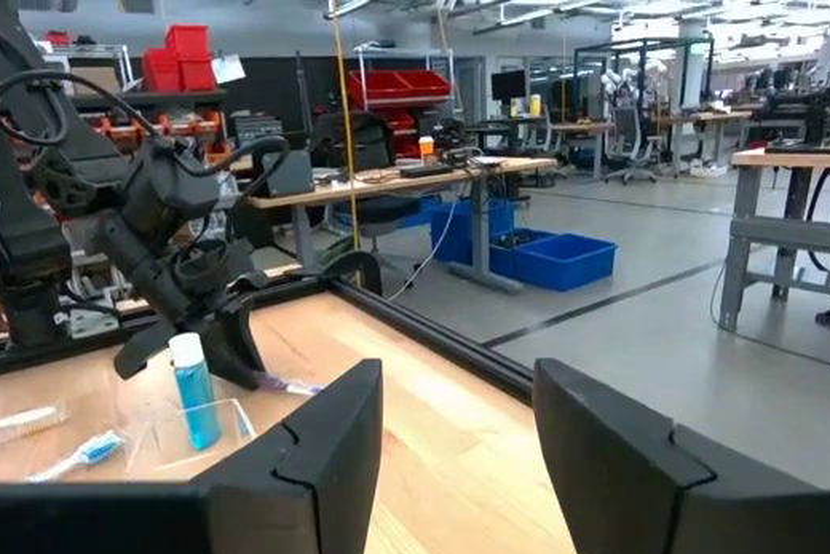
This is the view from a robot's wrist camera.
Q: Should the end effector go left or right so it's aligned with the white cap at (184,344)? Reply in plain English.
A: To reach the white cap at (184,344), the hand has to go left.
Q: Report the depth value at the white cap at (184,344). Report lengths in cm. Reply in plain English.
A: From the lens, the white cap at (184,344) is about 40.7 cm away.
